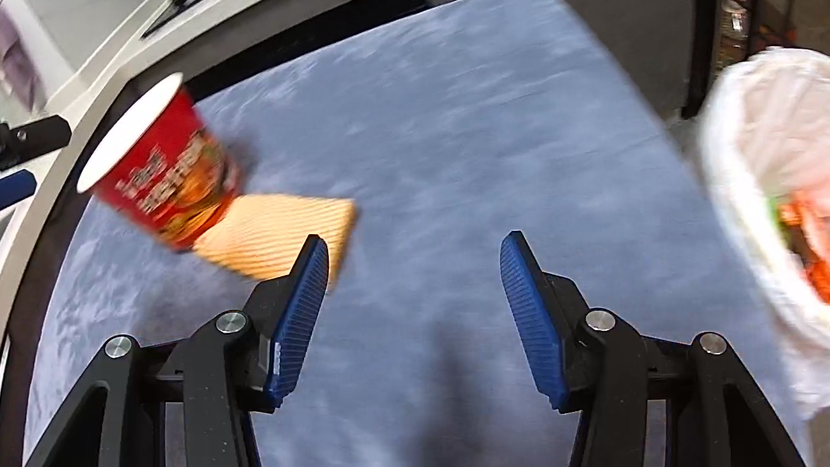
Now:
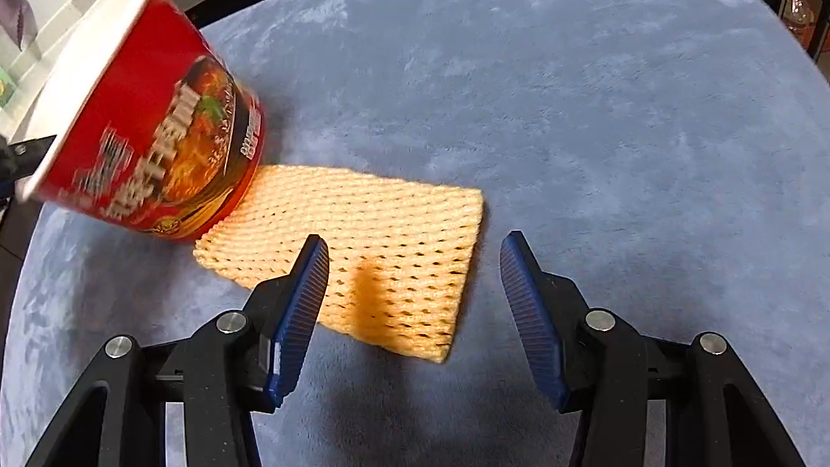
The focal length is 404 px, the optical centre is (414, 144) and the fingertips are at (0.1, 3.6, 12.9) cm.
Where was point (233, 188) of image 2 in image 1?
[220, 204]
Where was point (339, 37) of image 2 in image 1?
[288, 112]
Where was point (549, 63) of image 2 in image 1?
[412, 120]
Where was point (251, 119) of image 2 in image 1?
[232, 165]
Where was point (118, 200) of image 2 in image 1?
[152, 195]
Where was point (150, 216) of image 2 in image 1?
[169, 219]
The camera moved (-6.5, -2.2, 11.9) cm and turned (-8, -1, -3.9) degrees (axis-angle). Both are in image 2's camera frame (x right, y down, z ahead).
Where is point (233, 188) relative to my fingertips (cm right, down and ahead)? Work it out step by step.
In image 1: (220, 204)
Lens distortion: too large to triangulate
Estimated depth ≈ 19.5 cm
Right of the camera ≈ -9.4 cm
Down from the camera ≈ 2.3 cm
Offset = (right, down, depth) - fingertips = (-9.4, 2.3, 19.5) - (0.1, 3.6, 12.9) = (-9.5, -1.3, 6.6) cm
Would closing now pinch that exact spot? no
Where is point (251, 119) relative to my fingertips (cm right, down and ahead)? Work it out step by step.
In image 1: (232, 165)
Lens distortion: too large to triangulate
Estimated depth ≈ 21.1 cm
Right of the camera ≈ -9.0 cm
Down from the camera ≈ -1.4 cm
Offset = (right, down, depth) - fingertips = (-9.0, -1.4, 21.1) - (0.1, 3.6, 12.9) = (-9.1, -5.0, 8.2) cm
Would closing now pinch that exact spot? no
